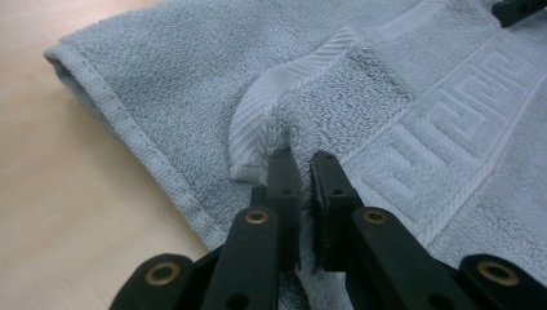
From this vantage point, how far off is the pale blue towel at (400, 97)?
17.1 cm

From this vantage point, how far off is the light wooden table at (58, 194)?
9.8 cm

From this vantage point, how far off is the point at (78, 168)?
10.4 cm

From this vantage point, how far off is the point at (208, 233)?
8.9 cm

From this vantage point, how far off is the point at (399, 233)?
6.4 cm

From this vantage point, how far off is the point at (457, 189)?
13.9 cm

